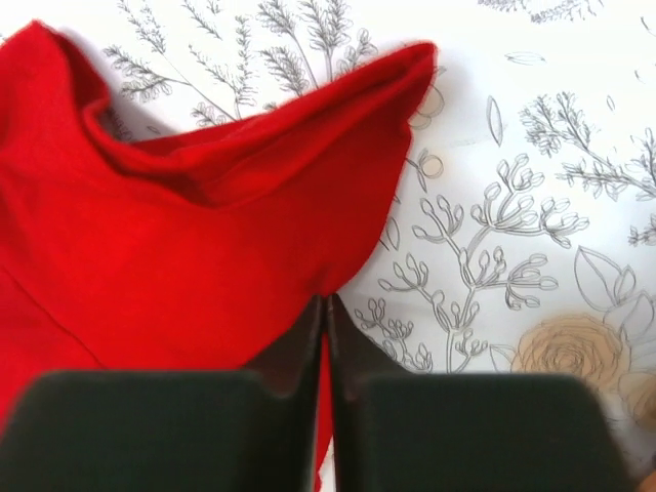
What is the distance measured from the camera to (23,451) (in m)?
0.030

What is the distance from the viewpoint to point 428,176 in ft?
0.432

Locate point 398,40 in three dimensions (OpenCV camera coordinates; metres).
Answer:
(0.021, -0.062, 0.119)

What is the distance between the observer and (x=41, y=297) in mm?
163

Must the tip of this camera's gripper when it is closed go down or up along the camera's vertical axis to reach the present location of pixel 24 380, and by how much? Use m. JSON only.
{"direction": "down", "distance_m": 0.041}

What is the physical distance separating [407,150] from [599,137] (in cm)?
5.7

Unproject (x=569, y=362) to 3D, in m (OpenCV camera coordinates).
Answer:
(0.089, 0.041, 0.148)

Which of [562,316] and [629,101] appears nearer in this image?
[629,101]

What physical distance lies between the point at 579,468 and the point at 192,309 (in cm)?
14.6

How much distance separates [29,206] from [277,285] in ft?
0.321

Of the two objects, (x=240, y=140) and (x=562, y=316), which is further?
(x=562, y=316)

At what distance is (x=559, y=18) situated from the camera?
11.2 cm

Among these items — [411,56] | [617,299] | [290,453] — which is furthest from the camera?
[617,299]

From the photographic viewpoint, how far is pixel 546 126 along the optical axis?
0.121m

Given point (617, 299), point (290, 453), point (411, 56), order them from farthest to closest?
1. point (617, 299)
2. point (411, 56)
3. point (290, 453)

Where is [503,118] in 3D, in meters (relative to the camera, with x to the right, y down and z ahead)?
(0.054, -0.040, 0.122)

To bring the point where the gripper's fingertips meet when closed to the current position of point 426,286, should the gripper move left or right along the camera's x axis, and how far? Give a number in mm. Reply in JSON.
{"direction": "right", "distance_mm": 37}

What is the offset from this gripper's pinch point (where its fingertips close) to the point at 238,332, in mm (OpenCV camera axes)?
(-34, 13, 8)

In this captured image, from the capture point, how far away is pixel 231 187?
0.130 m

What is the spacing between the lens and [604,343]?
0.143m

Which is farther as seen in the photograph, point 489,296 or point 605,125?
point 489,296

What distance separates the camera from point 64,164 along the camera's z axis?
12.1cm

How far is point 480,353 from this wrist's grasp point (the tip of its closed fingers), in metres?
0.062

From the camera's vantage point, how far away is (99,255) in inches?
6.01

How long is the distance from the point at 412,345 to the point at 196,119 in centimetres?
11.3

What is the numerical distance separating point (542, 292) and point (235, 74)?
127mm

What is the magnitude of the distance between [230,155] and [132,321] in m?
0.085
